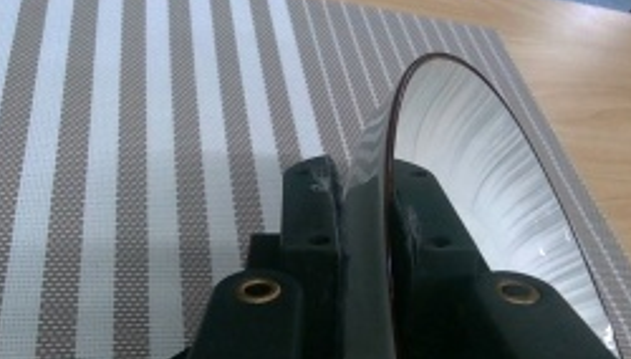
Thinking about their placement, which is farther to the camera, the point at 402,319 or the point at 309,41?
the point at 309,41

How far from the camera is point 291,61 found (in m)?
0.289

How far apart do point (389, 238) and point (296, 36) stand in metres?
0.234

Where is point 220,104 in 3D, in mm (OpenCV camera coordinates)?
(-44, -34, 254)

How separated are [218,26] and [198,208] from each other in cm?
11.8

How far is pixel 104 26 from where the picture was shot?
10.32 inches

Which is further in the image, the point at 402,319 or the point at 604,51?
the point at 604,51

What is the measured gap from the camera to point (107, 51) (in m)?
0.252

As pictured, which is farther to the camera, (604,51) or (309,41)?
(604,51)

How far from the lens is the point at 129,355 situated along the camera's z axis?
0.174 m

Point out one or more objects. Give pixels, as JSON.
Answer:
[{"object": "plate", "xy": [475, 150]}]

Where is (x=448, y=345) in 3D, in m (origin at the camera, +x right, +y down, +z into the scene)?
(0.019, 0.024, 0.078)

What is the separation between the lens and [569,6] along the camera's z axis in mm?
443

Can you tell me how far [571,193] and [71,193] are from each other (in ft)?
0.808

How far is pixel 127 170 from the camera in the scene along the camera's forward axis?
0.709ft

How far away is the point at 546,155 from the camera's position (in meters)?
0.309

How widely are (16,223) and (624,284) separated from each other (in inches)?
10.49

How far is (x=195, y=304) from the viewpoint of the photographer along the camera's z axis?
191 millimetres
